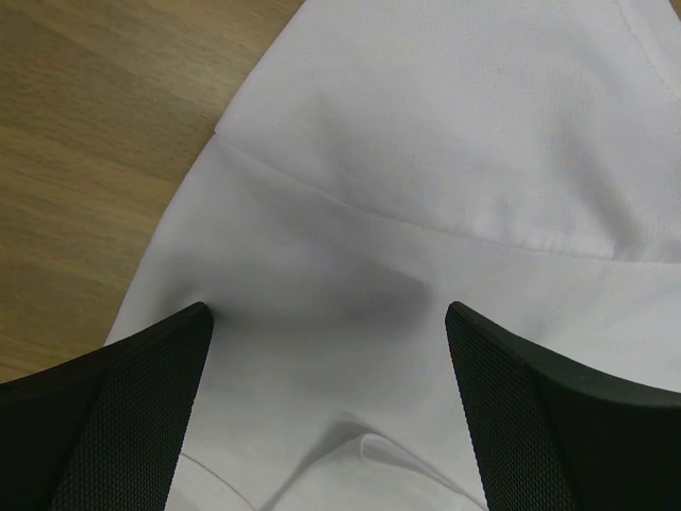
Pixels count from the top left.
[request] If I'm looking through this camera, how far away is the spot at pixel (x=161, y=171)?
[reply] 5.5 in
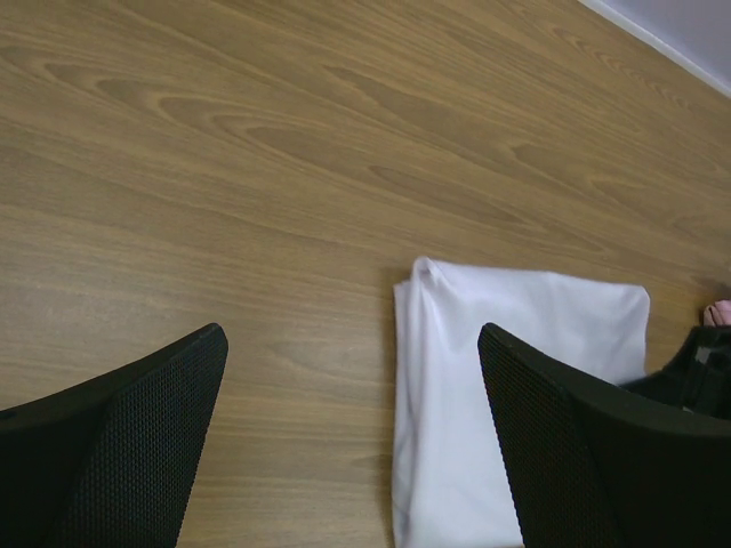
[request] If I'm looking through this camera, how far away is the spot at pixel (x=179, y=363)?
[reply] 4.5 in
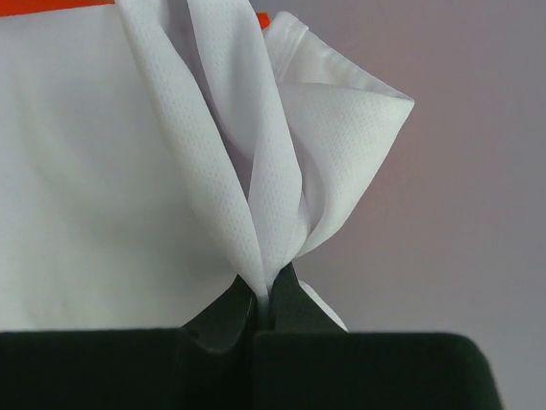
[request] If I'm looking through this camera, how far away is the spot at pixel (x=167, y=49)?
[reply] 4.8 in
